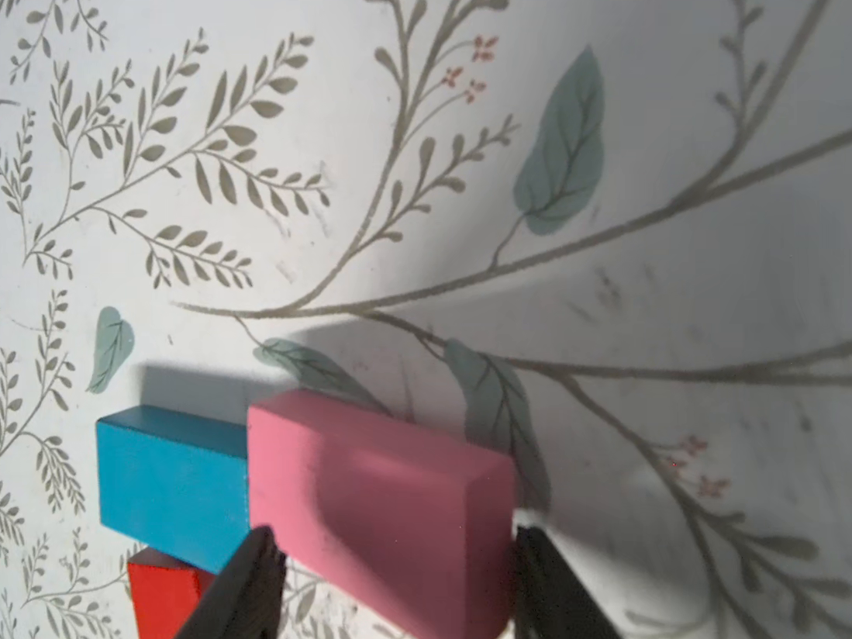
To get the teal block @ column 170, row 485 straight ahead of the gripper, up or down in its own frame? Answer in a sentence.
To aim directly at the teal block @ column 170, row 485, the end effector must shift, in its own frame, down.
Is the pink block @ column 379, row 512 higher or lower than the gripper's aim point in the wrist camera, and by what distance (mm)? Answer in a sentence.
Viewed through the wrist-mounted camera, the pink block @ column 379, row 512 is displaced vertically from the gripper's boresight by 9 mm up.
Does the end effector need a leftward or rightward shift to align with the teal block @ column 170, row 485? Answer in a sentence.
To center on the teal block @ column 170, row 485, the arm must translate left.
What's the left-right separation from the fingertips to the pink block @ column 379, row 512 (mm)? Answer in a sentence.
The arm's lateral step to align the jaws with the pink block @ column 379, row 512 is 4 mm left.
